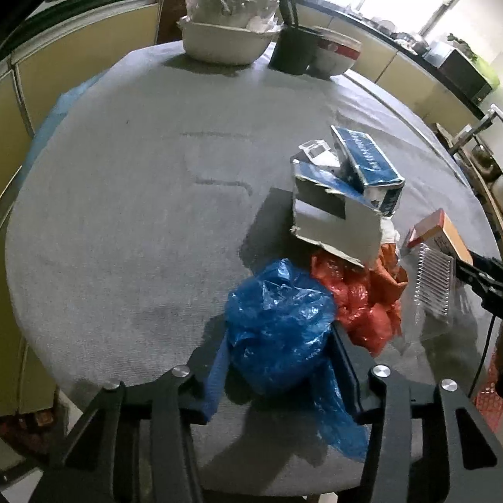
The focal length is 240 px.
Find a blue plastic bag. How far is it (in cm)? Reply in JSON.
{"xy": [279, 315], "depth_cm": 10.3}
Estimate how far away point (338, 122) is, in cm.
31.1
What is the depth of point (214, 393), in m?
0.076
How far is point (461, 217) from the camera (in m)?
0.351
